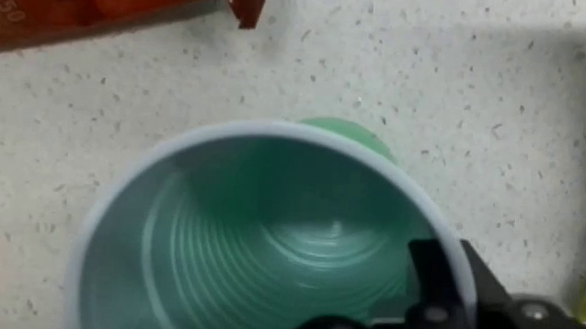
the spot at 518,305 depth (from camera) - 0.13 meters
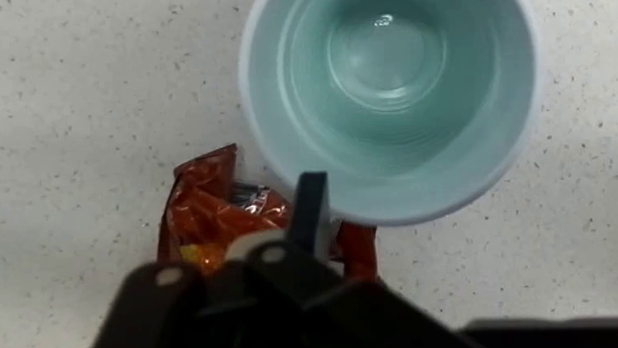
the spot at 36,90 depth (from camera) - 0.33 meters
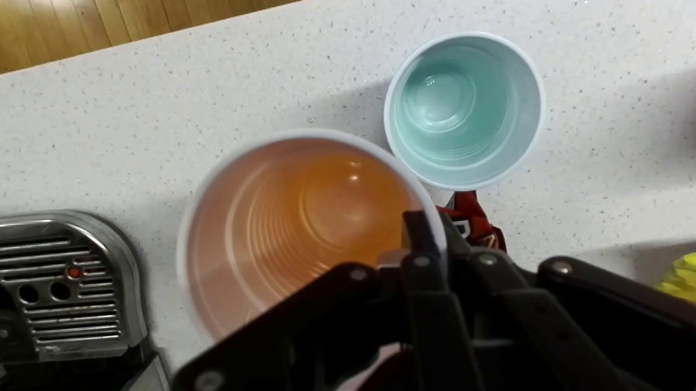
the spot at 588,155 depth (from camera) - 0.39 meters
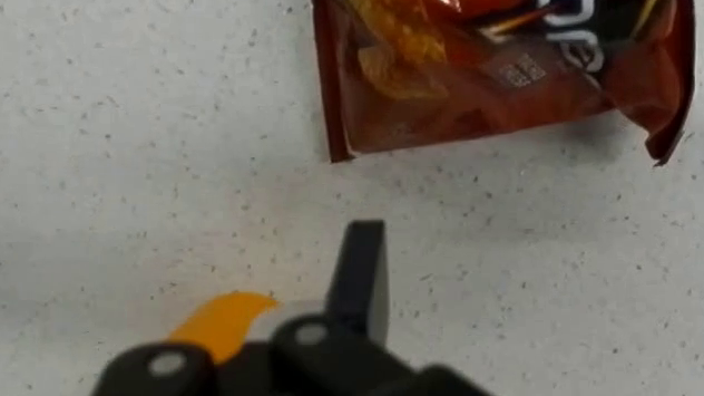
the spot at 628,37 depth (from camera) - 0.22 meters
